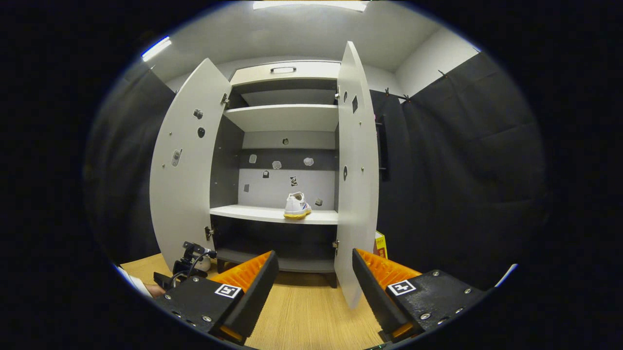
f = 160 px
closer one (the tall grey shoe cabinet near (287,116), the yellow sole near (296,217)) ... yellow sole
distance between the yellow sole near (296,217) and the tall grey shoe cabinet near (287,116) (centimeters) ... 47
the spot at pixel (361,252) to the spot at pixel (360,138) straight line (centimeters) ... 23
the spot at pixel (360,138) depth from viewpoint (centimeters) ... 28
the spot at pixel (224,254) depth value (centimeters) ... 48
